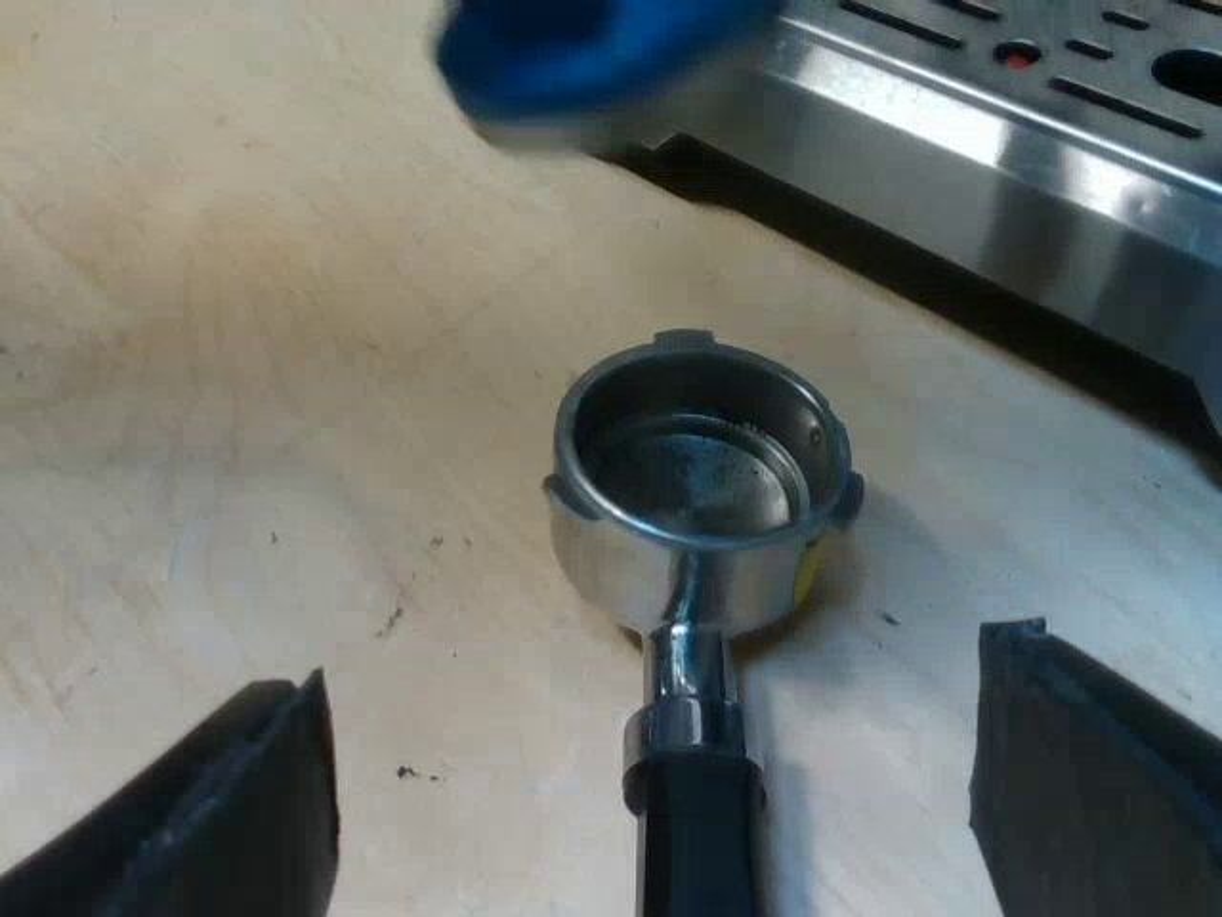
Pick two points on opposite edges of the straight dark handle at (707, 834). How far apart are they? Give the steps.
Physical size ≈ 2.0 cm
Opposite edges: (640, 834), (753, 834)
Apparent size = 753 - 640 = 113 px
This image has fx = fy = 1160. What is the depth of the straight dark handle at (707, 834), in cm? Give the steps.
Distance from the camera = focal length · physical size / apparent size = 1160 · 2.0 / 113 = 20.5 cm
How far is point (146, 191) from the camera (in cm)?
38.3
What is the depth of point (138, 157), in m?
0.396
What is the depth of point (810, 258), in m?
0.327
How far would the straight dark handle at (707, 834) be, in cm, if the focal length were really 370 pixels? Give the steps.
Distance from the camera = focal length · physical size / apparent size = 370 · 2.0 / 113 = 6.5 cm
